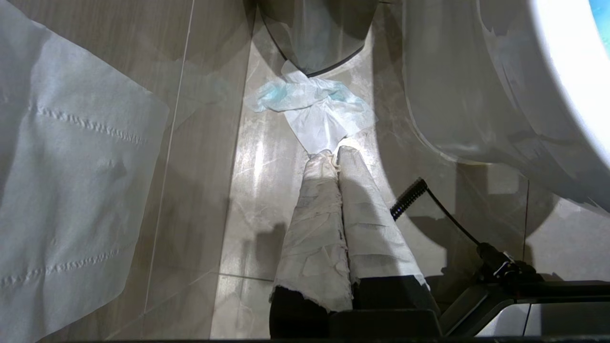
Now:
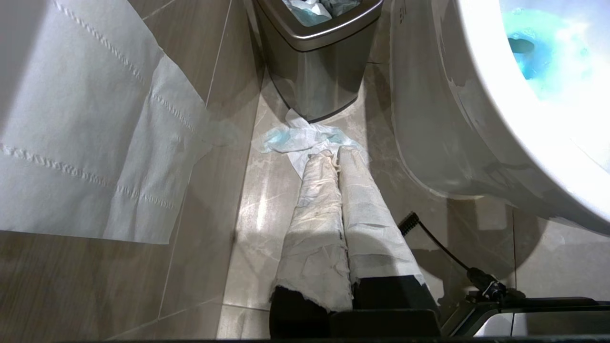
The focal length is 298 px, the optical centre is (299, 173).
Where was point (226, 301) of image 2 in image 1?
[222, 270]
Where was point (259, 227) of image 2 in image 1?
[255, 195]
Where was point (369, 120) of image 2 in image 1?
[377, 73]
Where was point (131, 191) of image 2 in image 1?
[24, 274]
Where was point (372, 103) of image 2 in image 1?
[380, 52]
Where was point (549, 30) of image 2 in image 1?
out of view
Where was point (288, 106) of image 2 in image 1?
[284, 57]
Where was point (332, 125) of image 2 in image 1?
[334, 79]
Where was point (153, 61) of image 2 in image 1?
[25, 52]
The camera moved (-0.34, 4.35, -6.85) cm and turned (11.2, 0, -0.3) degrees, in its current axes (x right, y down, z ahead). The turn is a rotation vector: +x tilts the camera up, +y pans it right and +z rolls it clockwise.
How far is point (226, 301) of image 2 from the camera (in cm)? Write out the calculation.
Same point in image 1: (222, 270)
Lens distortion: small
Corrected for the turn = (222, 270) rotated by (-11.2, 0, 0.3) degrees = (214, 339)
Parallax in y = 339 − 301 = 38 px
Pixels from centre = 339 − 173 = 166 px
Depth = (focal length × move down − pixels from centre × move ahead) ÷ parallax = (298 × 4.35 − 166 × (-6.85)) ÷ 38 = (1296.3 − (-1137.1)) ÷ 38 = 2433.4 ÷ 38 = 64.0 cm
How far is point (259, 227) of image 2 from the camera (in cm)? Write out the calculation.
Same point in image 1: (255, 195)
Lens distortion: small
Corrected for the turn = (255, 195) rotated by (-11.2, 0, 0.3) degrees = (253, 255)
Parallax in y = 255 − 227 = 28 px
Pixels from centre = 255 − 173 = 82 px
Depth = (focal length × move down − pixels from centre × move ahead) ÷ parallax = (298 × 4.35 − 82 × (-6.85)) ÷ 28 = (1296.3 − (-561.7)) ÷ 28 = 1858 ÷ 28 = 66.4 cm
